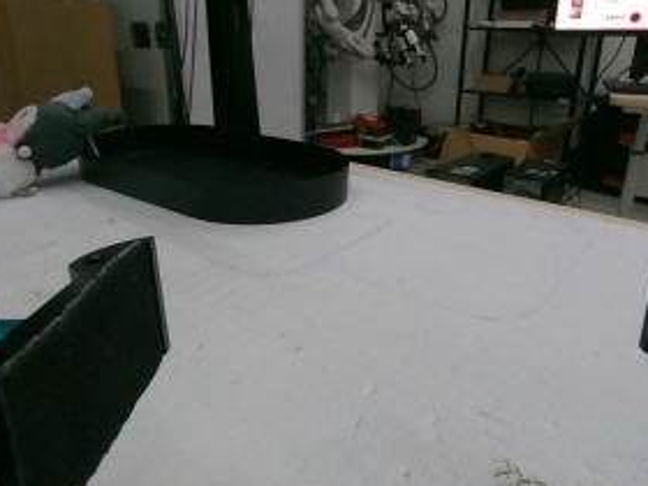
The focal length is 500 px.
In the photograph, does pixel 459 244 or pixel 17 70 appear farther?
pixel 17 70

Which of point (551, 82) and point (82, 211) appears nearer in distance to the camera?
point (82, 211)

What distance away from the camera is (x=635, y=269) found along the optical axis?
0.999 feet

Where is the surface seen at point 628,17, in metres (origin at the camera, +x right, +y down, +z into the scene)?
(0.893, -0.663, 1.413)

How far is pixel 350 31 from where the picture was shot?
2979 mm

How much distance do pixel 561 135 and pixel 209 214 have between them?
2610 millimetres

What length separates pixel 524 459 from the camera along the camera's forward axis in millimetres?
169

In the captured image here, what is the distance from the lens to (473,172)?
5.421 ft

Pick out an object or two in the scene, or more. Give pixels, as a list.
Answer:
- tray [218, 172]

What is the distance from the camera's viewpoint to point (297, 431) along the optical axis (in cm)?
18.4

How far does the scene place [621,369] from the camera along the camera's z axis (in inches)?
8.41

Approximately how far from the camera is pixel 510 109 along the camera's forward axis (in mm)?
3167

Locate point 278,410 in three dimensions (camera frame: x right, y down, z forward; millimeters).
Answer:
(-17, 64, 194)

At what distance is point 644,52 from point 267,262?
1.685 meters

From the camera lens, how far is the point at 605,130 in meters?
2.523

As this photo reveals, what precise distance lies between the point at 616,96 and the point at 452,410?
4.318ft

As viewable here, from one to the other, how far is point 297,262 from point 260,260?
0.023m

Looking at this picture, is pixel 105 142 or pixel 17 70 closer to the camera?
pixel 105 142
